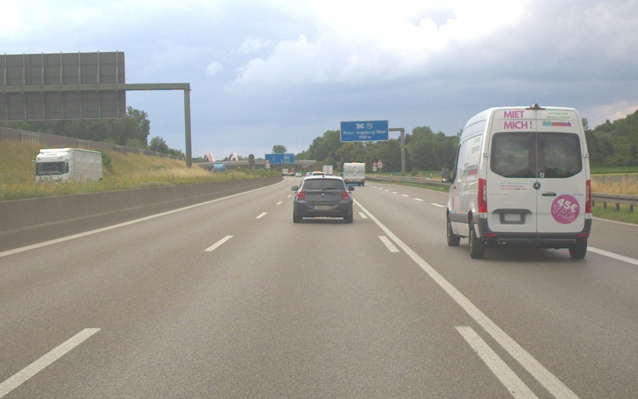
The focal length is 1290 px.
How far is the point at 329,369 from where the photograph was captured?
32.8 feet

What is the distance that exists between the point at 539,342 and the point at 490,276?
23.5 ft

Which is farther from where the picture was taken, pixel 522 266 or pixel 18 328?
pixel 522 266

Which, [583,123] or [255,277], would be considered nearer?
[255,277]

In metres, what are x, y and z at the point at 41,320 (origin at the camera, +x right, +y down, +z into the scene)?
(-2.82, 1.22, 13.13)

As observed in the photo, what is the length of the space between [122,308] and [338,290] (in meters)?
3.12

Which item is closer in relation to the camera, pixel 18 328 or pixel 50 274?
pixel 18 328

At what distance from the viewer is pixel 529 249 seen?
21.4 metres

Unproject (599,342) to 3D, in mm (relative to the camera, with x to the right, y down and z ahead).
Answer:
(2516, 1273, 11515)

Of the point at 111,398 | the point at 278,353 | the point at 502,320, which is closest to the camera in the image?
the point at 111,398

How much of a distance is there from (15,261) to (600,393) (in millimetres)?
14327

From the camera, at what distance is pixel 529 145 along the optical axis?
67.3 feet

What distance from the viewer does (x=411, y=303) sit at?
48.5ft

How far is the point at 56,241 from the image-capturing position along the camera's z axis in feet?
89.7

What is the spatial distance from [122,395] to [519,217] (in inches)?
494

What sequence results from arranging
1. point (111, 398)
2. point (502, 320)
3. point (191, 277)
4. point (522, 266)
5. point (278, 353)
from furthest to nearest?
point (522, 266) > point (191, 277) > point (502, 320) > point (278, 353) > point (111, 398)

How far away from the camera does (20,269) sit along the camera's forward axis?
1991cm

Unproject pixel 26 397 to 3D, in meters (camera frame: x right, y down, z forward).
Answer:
(-1.97, 1.32, 8.69)

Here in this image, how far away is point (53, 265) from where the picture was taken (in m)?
20.5

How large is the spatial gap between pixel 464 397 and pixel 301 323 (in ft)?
14.0

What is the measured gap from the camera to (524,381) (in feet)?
30.6

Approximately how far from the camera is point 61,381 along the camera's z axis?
30.4 ft

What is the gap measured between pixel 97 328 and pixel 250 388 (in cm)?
386
